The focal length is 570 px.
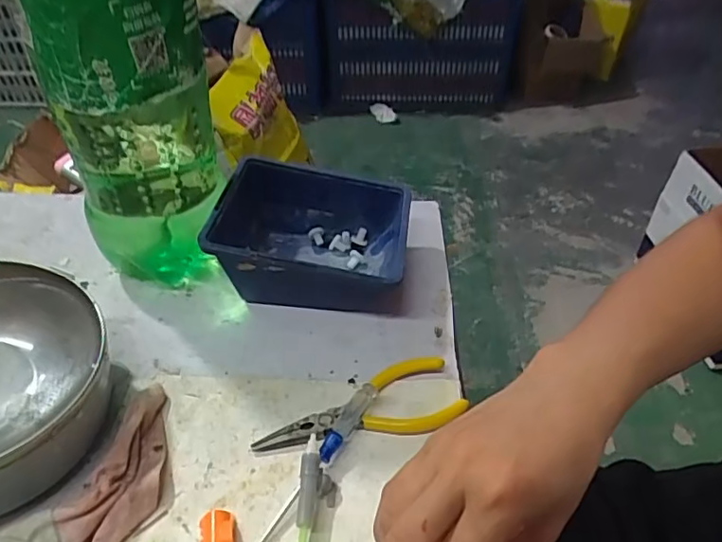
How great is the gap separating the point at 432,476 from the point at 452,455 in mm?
13

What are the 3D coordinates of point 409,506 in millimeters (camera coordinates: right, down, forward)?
(21, 101, 246)

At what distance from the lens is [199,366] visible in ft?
1.259

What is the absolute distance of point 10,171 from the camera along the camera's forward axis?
64.0cm

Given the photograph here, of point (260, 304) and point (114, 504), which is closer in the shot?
point (114, 504)

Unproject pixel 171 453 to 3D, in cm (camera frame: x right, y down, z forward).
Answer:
(-11.0, 10.6, 33.3)

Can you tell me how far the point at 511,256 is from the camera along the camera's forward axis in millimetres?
1483

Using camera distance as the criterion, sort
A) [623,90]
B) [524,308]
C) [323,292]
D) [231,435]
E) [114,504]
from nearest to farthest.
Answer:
1. [114,504]
2. [231,435]
3. [323,292]
4. [524,308]
5. [623,90]

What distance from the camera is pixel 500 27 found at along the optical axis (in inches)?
70.03

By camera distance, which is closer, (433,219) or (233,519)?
(233,519)

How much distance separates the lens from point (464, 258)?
1461 millimetres

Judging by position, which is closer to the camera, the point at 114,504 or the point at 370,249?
the point at 114,504

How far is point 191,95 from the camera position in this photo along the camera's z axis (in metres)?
0.356

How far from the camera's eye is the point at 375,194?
0.464 metres

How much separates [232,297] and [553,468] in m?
0.267

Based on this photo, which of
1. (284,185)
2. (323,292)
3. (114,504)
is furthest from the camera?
(284,185)

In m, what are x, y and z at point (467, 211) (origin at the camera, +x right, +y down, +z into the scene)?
(0.293, -0.163, 1.578)

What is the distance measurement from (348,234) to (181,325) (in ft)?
0.493

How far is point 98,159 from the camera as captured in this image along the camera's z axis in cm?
36.3

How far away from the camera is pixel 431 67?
1815 millimetres

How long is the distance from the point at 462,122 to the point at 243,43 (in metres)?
1.270

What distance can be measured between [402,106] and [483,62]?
11.60 inches

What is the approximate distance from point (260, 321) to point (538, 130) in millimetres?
1633
